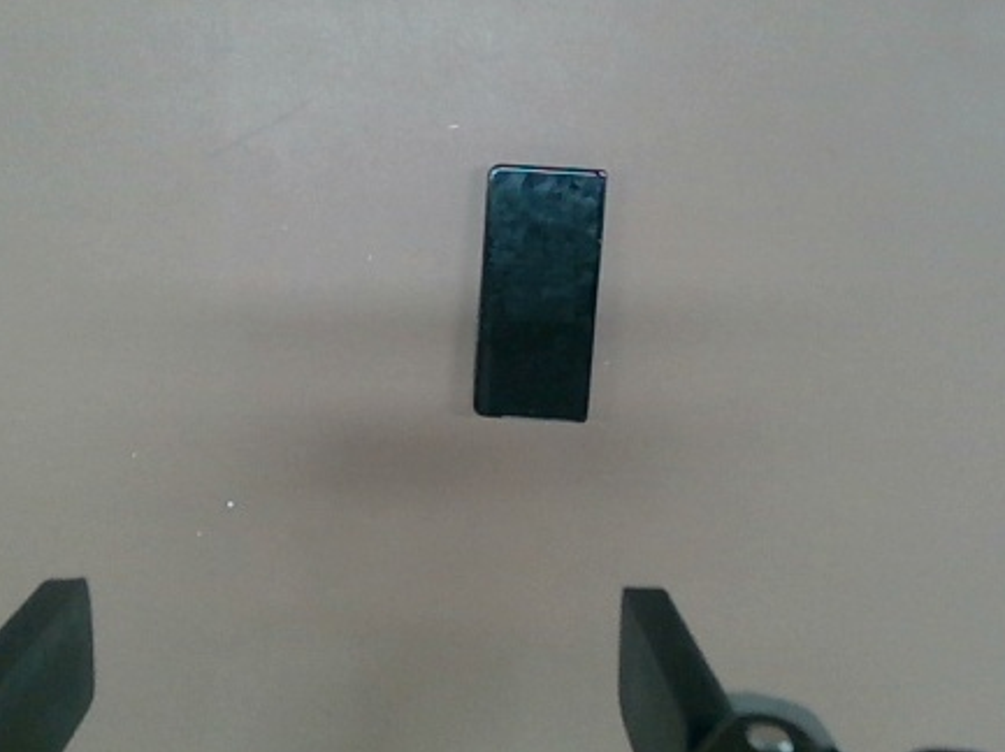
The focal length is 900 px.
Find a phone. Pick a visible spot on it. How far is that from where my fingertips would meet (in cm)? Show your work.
Where the fingertips would meet: at (364, 606), depth ≈ 16.4 cm
Phone: at (544, 212), depth ≈ 54.9 cm
Forward = object depth - fingertip depth = 54.9 - 16.4 = 38.5 cm
Right of the fingertips ≈ 8.4 cm
Down from the fingertips ≈ -10.1 cm
Straight-line distance = sqrt(forward^2 + right^2 + down^2) = sqrt(38.5^2 + 8.4^2 + (-10.1)^2) = 40.7 cm
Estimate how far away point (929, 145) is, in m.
0.55
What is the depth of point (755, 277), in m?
0.56
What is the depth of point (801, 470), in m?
0.58
